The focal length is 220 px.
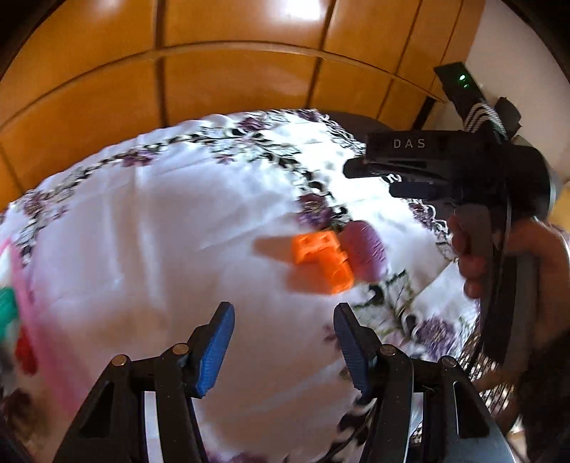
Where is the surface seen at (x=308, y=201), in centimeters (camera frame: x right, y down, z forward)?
(3.1, -5.9, 26.4)

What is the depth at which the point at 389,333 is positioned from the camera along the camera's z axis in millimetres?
178

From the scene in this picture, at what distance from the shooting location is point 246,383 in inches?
5.44

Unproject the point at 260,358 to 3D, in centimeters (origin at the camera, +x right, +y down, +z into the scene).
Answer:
(-1.7, 8.3, 15.2)

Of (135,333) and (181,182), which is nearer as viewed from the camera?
(135,333)

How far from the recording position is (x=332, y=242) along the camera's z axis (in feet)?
0.670

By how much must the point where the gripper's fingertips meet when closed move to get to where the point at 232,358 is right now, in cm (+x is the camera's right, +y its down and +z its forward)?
(-3.8, 4.8, 1.8)

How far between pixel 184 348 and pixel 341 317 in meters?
0.073

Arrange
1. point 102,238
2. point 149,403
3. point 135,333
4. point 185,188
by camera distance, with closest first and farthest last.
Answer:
point 149,403, point 135,333, point 102,238, point 185,188

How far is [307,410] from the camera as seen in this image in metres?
0.131

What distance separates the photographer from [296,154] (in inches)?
12.73

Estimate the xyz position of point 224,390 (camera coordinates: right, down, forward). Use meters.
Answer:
(-0.043, 0.103, 0.131)

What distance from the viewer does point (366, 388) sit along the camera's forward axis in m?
0.063

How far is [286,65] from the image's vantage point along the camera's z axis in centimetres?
38.3

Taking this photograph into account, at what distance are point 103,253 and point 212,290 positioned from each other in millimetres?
129

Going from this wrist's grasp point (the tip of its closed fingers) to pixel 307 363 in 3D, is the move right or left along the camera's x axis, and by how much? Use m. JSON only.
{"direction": "right", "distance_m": 0.019}

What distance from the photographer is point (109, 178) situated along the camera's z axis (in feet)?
0.748

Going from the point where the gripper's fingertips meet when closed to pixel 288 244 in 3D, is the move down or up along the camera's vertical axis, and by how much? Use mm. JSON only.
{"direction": "up", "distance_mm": 39}

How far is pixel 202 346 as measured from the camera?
0.252 feet

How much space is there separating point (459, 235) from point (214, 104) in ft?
1.618

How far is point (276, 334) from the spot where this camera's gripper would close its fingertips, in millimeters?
49

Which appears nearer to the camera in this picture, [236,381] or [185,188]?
[236,381]

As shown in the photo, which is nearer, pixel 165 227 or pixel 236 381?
pixel 236 381

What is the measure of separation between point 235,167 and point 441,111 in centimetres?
125.6

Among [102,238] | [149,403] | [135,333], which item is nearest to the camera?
[149,403]

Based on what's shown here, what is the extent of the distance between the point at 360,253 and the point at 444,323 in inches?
5.45
